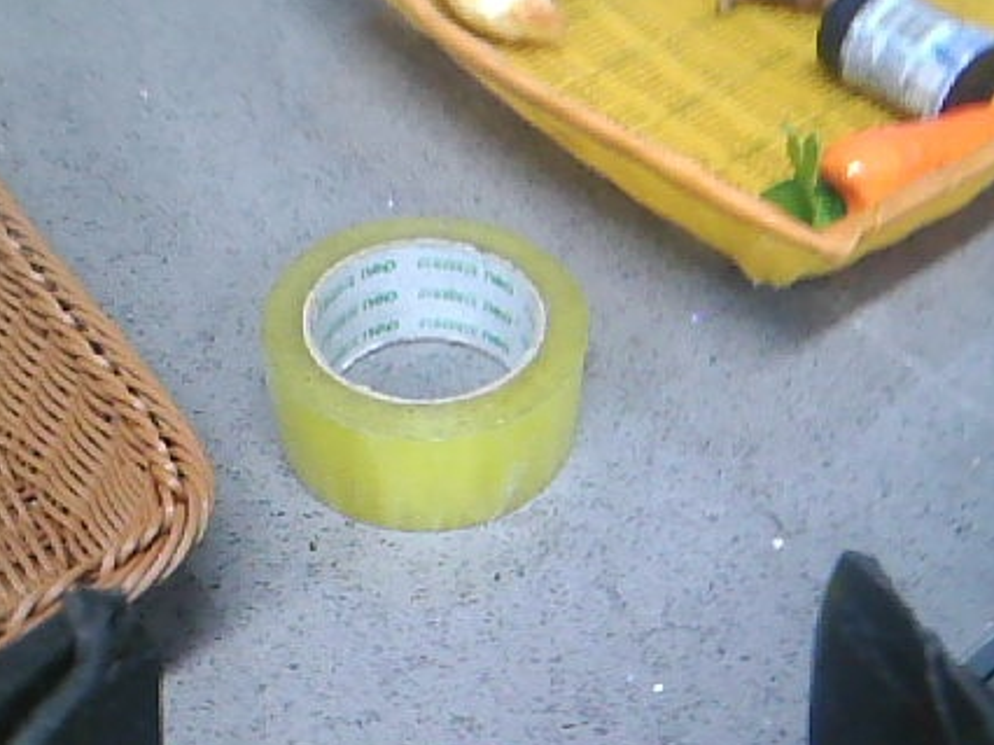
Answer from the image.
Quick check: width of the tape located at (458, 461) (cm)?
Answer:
10.2 cm
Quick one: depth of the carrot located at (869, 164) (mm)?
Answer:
460 mm
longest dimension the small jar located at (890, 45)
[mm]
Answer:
86 mm
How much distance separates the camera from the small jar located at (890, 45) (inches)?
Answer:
20.8 in
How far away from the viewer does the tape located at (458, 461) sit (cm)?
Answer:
36.0 cm
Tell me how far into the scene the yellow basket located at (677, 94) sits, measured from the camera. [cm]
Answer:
55.9 cm
